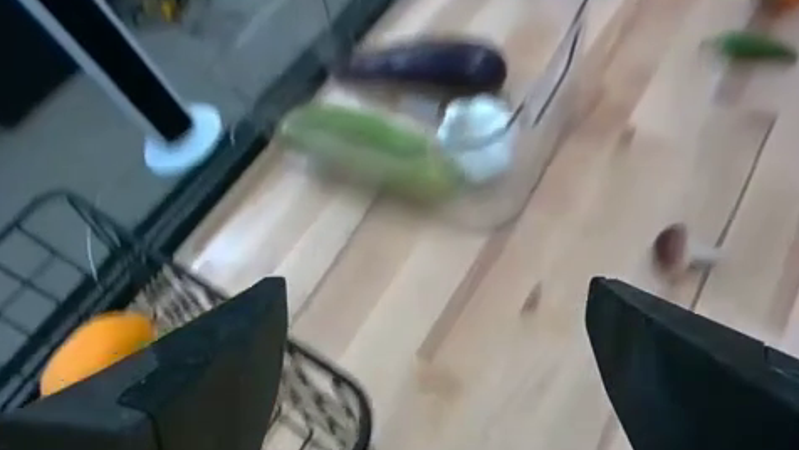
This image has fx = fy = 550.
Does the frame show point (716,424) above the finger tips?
no

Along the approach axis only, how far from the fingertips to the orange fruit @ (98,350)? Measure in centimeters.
20.3

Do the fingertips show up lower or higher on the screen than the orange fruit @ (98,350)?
higher

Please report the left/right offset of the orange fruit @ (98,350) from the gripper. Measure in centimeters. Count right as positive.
-20.3

